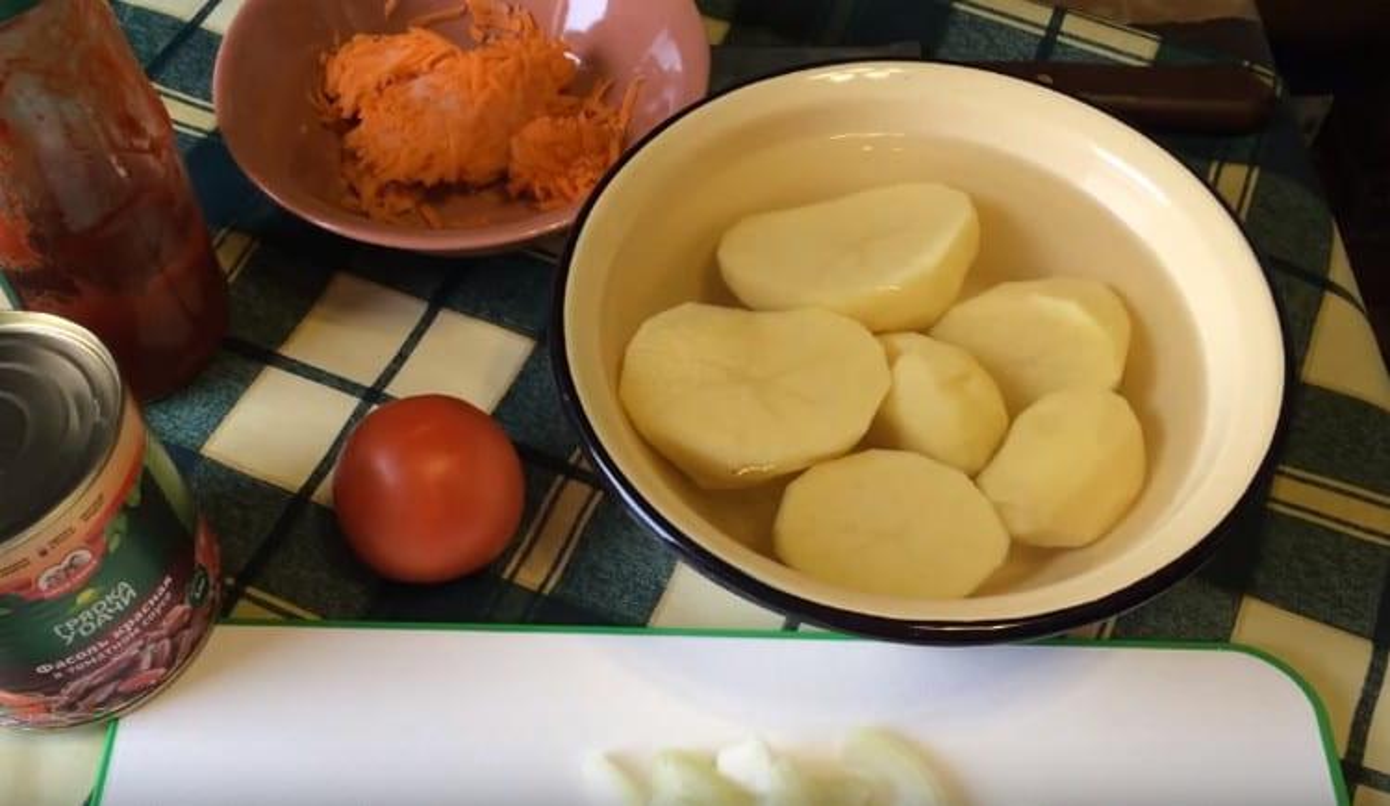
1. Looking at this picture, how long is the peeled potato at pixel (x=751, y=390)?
roughly 89mm
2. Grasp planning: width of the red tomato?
roughly 63mm
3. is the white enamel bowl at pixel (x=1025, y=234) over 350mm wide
no
